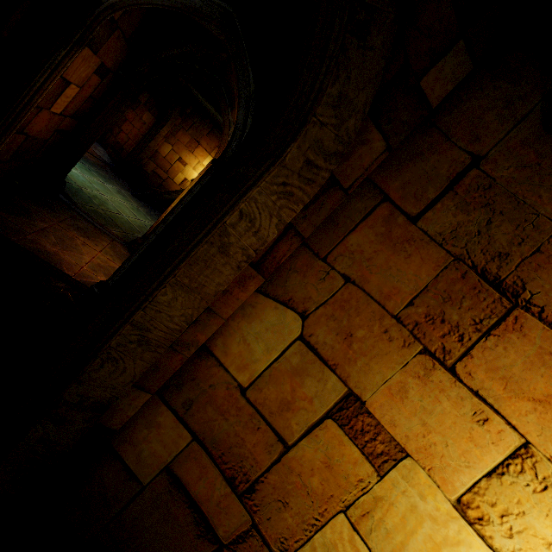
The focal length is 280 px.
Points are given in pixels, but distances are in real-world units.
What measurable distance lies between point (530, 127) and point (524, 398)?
1.90m

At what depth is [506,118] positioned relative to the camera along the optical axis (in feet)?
6.68

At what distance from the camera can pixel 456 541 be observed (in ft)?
5.69

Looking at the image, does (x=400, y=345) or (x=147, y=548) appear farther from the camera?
(x=147, y=548)

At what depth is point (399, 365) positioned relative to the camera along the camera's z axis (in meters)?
2.05

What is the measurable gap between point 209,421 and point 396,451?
4.82ft

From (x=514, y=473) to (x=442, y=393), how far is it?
0.55 metres

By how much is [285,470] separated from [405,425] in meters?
0.99

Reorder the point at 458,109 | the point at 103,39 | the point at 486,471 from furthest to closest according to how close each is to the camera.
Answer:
the point at 103,39, the point at 458,109, the point at 486,471

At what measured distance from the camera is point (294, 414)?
86.4 inches

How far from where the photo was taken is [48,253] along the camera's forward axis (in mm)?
5625

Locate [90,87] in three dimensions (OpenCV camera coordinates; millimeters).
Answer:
(-4263, -4342, 6359)

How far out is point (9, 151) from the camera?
5.61m

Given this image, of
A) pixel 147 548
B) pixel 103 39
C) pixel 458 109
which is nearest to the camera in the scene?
pixel 458 109

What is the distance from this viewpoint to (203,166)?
1619 centimetres

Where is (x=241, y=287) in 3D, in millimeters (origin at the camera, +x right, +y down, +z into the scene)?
(-277, 95, 2246)

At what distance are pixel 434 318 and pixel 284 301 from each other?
1127 millimetres

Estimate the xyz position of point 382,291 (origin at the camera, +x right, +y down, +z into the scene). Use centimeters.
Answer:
(82, 12, 214)

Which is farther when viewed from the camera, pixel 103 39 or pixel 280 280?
pixel 103 39

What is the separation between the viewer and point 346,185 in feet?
7.07

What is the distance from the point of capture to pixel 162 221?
5.39 meters

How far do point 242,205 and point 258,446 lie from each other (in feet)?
6.23

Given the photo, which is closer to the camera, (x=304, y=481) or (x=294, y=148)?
(x=294, y=148)
